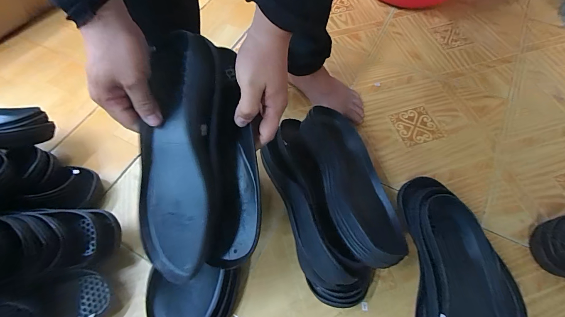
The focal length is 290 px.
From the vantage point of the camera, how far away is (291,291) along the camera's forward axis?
435 mm

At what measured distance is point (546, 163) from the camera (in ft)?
1.700

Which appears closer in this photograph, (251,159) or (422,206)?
(251,159)

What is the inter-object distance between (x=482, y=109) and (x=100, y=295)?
75.5 cm

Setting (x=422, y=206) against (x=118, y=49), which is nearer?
(x=118, y=49)

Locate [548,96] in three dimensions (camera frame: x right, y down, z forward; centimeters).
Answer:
(55.6, -13.0, 59.8)

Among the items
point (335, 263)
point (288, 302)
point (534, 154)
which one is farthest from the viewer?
point (534, 154)

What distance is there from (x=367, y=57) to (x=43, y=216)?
0.676 metres

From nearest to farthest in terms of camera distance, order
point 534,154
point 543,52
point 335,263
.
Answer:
1. point 335,263
2. point 534,154
3. point 543,52

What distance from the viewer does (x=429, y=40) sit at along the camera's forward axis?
0.693 m

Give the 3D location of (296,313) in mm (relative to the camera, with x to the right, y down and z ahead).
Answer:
(21, 227, 419)

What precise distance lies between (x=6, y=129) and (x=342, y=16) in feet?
2.427

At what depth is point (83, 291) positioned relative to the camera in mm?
418

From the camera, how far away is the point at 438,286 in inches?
13.64

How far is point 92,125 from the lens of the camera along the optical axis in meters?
0.592

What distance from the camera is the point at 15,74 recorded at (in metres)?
0.676

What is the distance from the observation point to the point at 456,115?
57.7 cm

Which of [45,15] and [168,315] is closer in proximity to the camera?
[168,315]

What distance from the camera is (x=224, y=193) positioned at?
1.074 ft

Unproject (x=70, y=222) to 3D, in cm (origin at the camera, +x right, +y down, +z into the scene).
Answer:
(-31.3, 9.5, 42.4)

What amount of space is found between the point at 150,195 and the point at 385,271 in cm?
36.1

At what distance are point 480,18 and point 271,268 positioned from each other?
0.788m

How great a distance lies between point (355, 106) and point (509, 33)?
0.464 m
